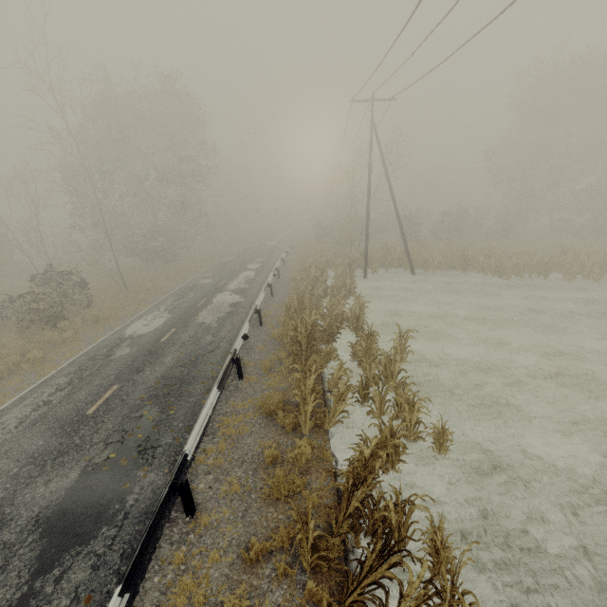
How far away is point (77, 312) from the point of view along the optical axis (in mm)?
20484

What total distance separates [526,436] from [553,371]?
4.17 m

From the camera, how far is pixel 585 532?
5.91 metres

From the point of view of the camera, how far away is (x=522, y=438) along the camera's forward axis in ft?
27.0

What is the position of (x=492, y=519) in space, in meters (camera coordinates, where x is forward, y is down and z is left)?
(6.27, 4.46, -3.91)

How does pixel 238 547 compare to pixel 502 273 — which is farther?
pixel 502 273

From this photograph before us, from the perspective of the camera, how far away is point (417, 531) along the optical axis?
6.15m

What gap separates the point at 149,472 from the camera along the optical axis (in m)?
7.15

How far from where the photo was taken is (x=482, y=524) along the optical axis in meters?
6.20

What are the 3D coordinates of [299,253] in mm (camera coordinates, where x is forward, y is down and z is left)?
(33750, -5537, 475)

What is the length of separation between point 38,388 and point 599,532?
16.5 meters

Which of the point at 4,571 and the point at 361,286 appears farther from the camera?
the point at 361,286

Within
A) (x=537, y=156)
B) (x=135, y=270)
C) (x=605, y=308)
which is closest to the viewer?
(x=605, y=308)

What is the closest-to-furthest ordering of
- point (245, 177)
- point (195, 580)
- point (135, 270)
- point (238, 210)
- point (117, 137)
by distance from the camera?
point (195, 580) → point (117, 137) → point (135, 270) → point (238, 210) → point (245, 177)

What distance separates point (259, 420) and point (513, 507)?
6313 mm

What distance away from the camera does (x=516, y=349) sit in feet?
41.3

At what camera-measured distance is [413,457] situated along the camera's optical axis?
311 inches

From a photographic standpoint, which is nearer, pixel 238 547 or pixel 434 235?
pixel 238 547

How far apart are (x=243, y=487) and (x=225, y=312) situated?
11.8 meters

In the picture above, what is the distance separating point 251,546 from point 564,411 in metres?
9.53

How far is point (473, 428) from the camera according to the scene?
872 centimetres

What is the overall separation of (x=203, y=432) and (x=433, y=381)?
26.1 ft

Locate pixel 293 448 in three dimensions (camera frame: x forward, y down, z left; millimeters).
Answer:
(7672, 3656, 252)
